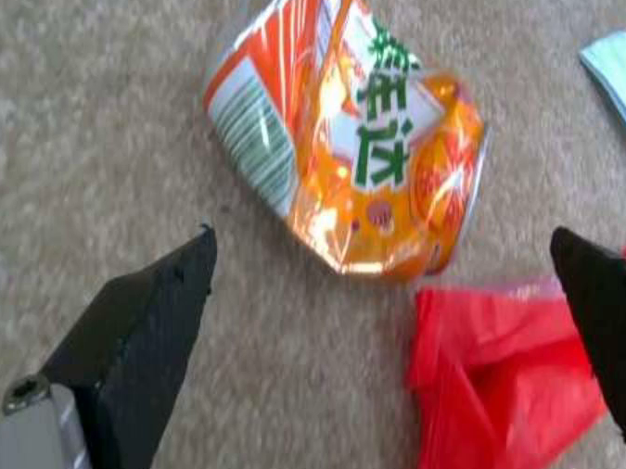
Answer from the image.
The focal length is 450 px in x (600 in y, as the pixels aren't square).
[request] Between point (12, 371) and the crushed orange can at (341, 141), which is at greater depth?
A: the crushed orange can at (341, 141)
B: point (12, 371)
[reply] A: the crushed orange can at (341, 141)
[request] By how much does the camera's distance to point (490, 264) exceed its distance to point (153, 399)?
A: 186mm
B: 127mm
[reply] B: 127mm
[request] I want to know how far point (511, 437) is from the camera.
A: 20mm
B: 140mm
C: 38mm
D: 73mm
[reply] B: 140mm
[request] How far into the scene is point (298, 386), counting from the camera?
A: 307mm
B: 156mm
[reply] B: 156mm
